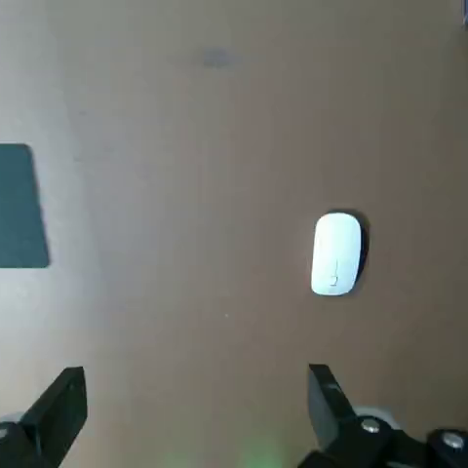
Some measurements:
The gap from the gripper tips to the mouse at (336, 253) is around 370mm.
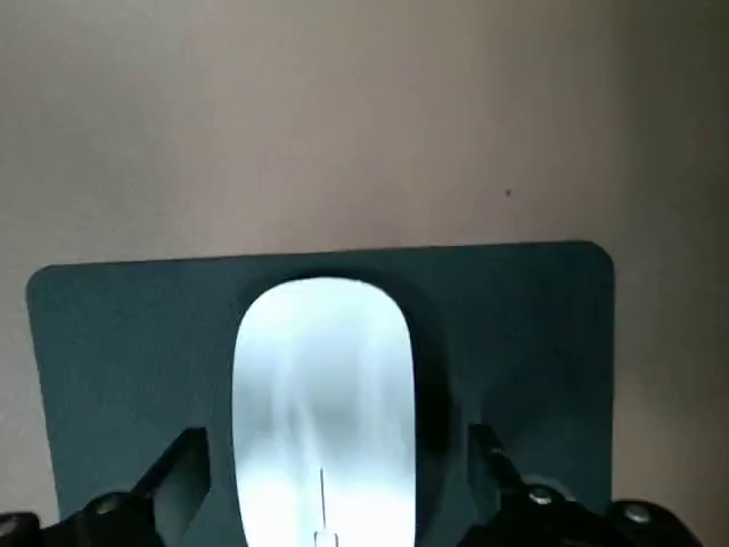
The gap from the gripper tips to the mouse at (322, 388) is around 25mm.
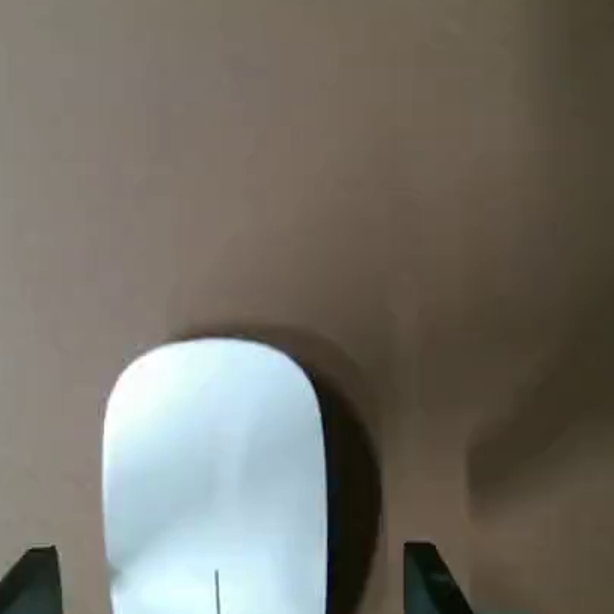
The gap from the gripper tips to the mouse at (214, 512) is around 14mm.
